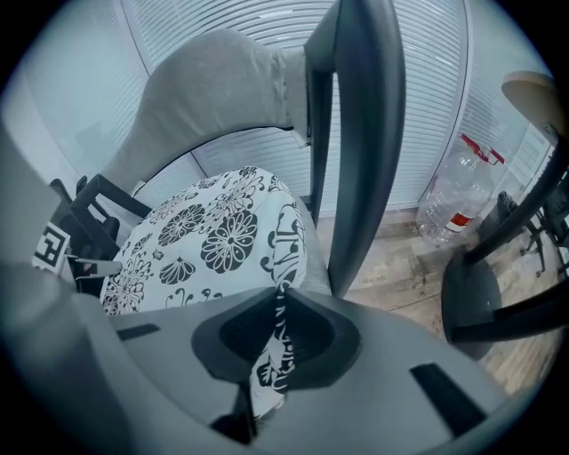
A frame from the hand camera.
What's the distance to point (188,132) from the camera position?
24.2 cm
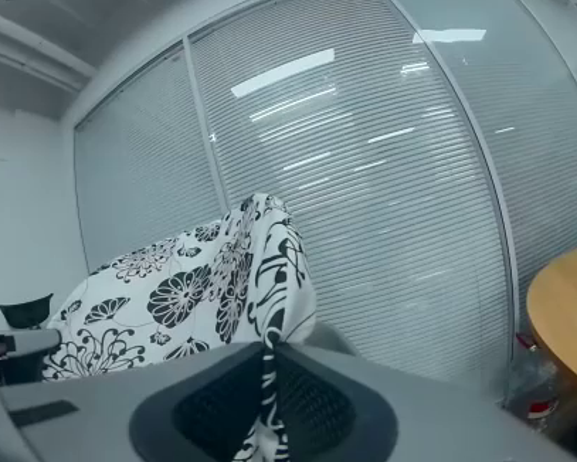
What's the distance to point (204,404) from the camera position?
5.7 cm
